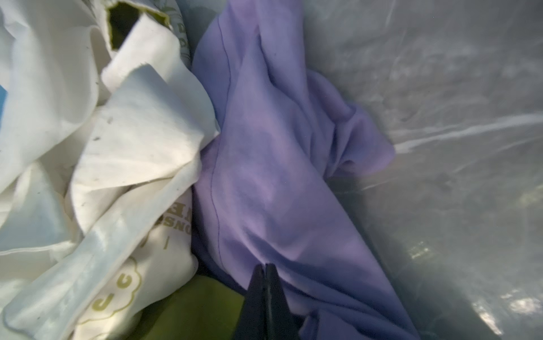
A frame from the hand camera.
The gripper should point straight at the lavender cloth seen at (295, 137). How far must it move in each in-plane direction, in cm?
1.6 to the right; 5.7 up
